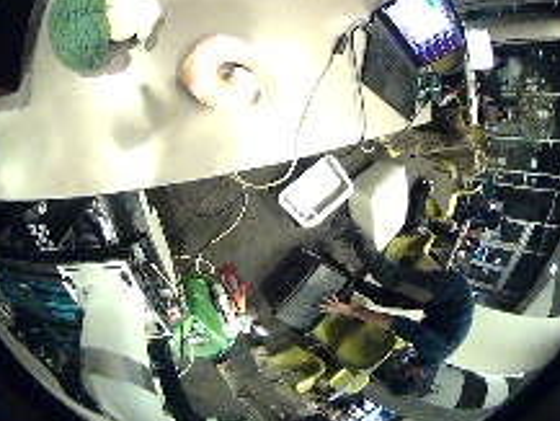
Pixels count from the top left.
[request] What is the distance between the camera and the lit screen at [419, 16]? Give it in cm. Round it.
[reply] 29
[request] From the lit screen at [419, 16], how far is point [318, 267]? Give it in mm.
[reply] 1368
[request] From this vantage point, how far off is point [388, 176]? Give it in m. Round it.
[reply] 1.28
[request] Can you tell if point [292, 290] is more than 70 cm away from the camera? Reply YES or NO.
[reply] YES.
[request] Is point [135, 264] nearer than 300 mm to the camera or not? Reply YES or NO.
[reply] NO.
